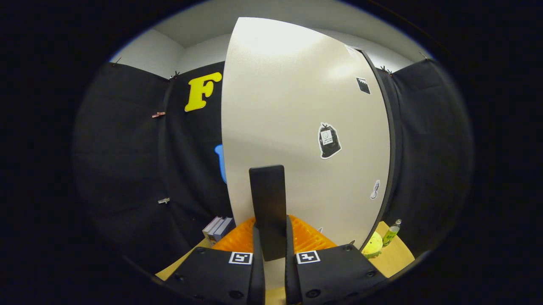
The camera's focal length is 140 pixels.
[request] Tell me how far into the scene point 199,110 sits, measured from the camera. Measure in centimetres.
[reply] 67.3 centimetres
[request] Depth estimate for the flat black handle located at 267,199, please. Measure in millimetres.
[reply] 107 millimetres
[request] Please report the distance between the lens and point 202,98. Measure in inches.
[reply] 26.1 inches
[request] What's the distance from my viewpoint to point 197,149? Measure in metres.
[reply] 0.705 metres
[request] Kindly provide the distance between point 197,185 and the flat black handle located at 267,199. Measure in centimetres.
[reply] 77.4 centimetres
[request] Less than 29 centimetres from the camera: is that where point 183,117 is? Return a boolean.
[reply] false
